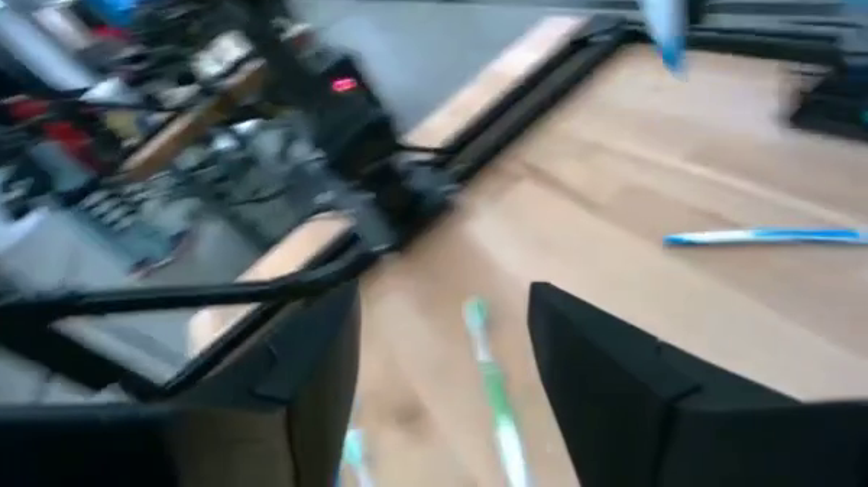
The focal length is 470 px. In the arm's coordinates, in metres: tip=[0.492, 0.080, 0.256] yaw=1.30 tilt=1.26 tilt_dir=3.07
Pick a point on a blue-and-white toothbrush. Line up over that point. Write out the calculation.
Blue-and-white toothbrush: pixel (849, 236)
Going straight down, the gripper lands: below the image
Gap right in the image ~ 0.183 m
Gap up in the image ~ 0.164 m
Image right, in the arm's axes = (cos(yaw), sin(yaw)) = (cos(1.30), sin(1.30)) = (0.267, 0.964)
Image up, in the arm's axes = (-sin(yaw), cos(yaw)) = (-0.964, 0.267)
Move = gap right * image right + gap up * image up = 0.183 * (0.267, 0.964) + 0.164 * (-0.964, 0.267) = (-0.109, 0.220) m
New position = tip + move = (0.492, 0.080) + (-0.109, 0.220) = (0.383, 0.300) m
Length of the move = sqrt((-0.109)**2 + 0.220**2) = 0.246 m
Lined up to begin with (within 0.02 m)? 0.246 >= 0.02, so no
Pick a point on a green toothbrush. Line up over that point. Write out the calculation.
Green toothbrush: pixel (473, 308)
Going straight down, the gripper lands: below the image
Gap right in the image ~ -0.094 m
Gap up in the image ~ 0.208 m
Image right, in the arm's axes = (cos(yaw), sin(yaw)) = (cos(1.30), sin(1.30)) = (0.267, 0.964)
Image up, in the arm's axes = (-sin(yaw), cos(yaw)) = (-0.964, 0.267)
Move = gap right * image right + gap up * image up = -0.094 * (0.267, 0.964) + 0.208 * (-0.964, 0.267) = (-0.226, -0.035) m
New position = tip + move = (0.492, 0.080) + (-0.226, -0.035) = (0.266, 0.045) m
Length of the move = sqrt((-0.226)**2 + (-0.035)**2) = 0.229 m
Lined up to begin with (within 0.02 m)? 0.229 >= 0.02, so no
